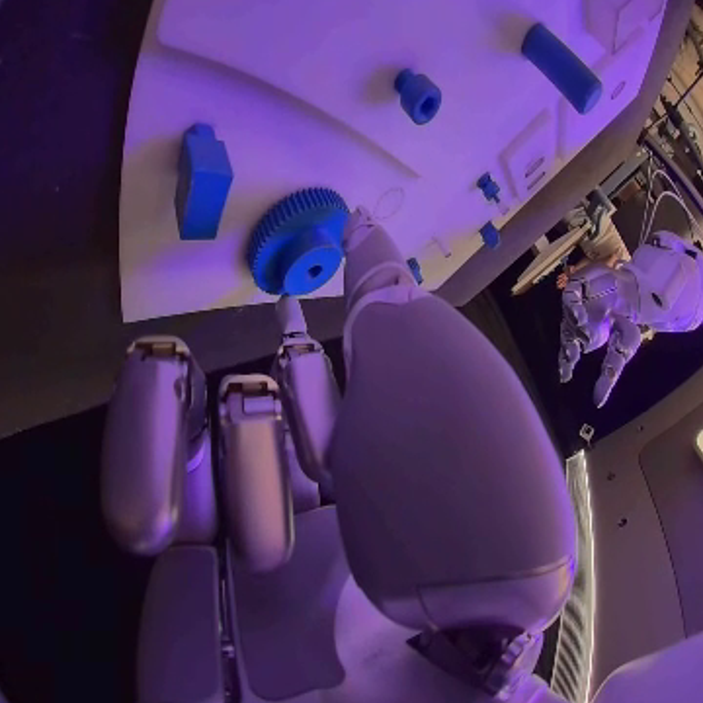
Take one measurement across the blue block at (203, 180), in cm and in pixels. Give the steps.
Physical span ≈ 3.4 cm
Edge pixels: (198, 241), (209, 125)
Span in the image = √((209 - 198)² + (241 - 125)²) = 117 px
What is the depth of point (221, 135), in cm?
7.7
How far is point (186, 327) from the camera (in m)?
0.152
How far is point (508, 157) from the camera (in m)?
0.172
